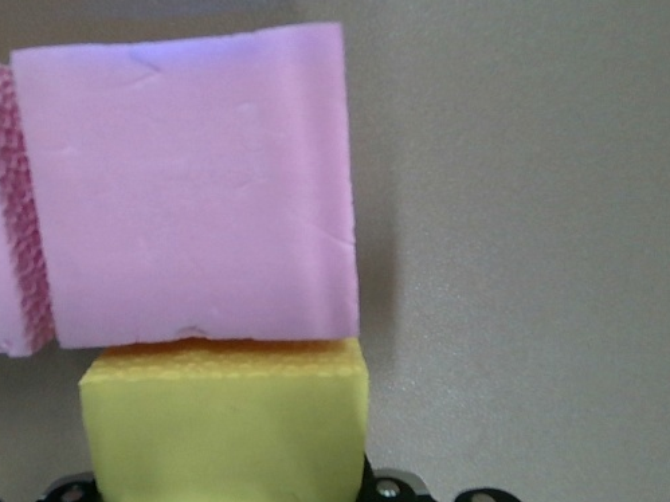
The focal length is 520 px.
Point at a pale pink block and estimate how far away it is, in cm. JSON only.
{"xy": [189, 160], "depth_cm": 9.6}
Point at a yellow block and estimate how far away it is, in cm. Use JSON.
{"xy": [228, 442], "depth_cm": 10.3}
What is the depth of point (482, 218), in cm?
15.6
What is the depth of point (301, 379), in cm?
9.9
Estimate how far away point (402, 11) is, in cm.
14.5
